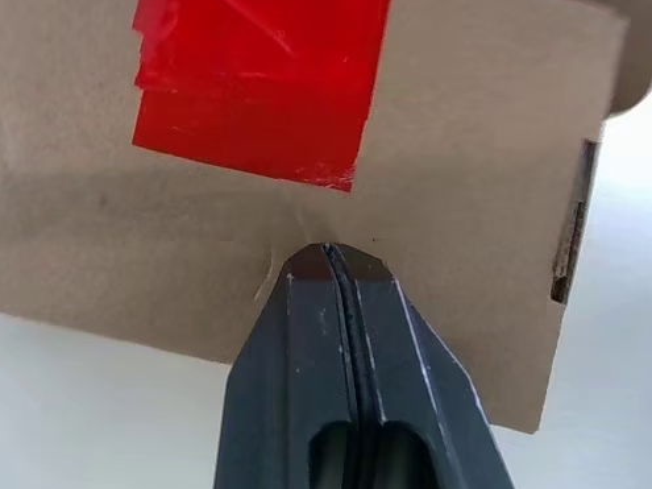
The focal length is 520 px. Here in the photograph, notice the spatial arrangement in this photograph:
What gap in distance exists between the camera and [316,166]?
10.0 cm

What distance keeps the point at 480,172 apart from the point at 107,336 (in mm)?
80

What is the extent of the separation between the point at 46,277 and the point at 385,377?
69 mm

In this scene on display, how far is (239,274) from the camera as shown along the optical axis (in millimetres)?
99

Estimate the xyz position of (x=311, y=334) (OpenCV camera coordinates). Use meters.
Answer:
(-0.002, 0.011, 0.067)

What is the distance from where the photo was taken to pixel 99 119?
0.10m

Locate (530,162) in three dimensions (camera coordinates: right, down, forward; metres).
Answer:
(0.043, -0.017, 0.110)

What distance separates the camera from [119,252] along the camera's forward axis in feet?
0.32

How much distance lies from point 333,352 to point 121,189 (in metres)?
0.06

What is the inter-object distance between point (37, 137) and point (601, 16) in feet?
0.39

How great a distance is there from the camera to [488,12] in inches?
4.17

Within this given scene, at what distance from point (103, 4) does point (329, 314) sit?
0.07 m

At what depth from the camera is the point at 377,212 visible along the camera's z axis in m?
0.10

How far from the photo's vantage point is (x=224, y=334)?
0.319 feet

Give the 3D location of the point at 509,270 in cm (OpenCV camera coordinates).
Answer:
(3.7, 0.5, 10.8)

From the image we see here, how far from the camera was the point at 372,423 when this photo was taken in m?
0.06

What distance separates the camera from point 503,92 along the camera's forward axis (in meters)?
0.11
